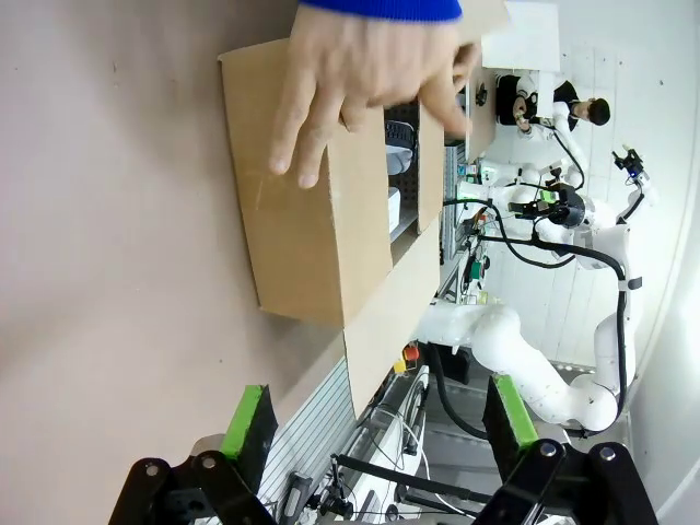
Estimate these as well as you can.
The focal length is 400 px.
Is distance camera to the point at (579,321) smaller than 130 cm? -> No
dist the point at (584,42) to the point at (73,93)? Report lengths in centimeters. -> Around 327.2 cm
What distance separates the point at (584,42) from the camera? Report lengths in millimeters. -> Around 2281 mm
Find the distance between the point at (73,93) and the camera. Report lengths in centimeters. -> Around 19.1 cm
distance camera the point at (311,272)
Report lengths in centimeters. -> Around 34.7 cm
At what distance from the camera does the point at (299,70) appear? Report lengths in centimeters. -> Around 22.0 cm
